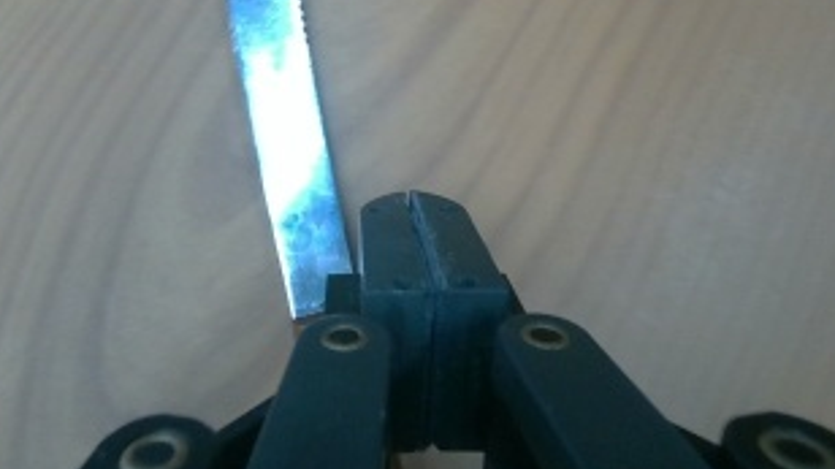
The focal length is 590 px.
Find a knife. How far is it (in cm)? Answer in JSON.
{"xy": [267, 17], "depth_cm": 12.5}
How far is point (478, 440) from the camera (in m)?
0.078
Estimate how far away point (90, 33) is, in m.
0.127
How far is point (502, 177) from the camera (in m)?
0.120
